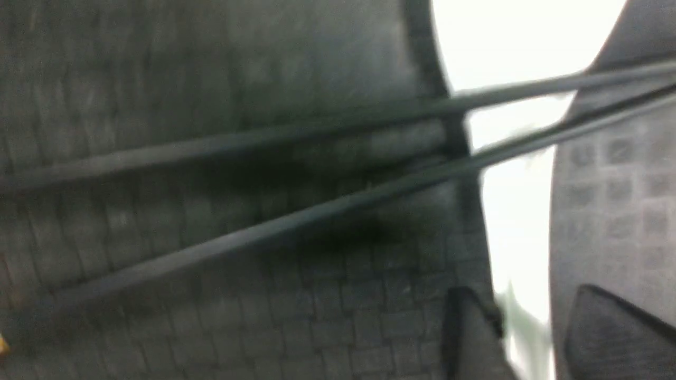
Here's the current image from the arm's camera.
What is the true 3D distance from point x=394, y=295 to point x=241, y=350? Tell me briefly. approx 0.049 m
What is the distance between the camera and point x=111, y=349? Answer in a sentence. Point x=111, y=349 sits about 0.144 m away.
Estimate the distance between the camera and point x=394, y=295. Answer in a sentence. Point x=394, y=295 sits about 0.138 m away.
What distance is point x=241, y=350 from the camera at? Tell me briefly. Estimated at 0.144 m.
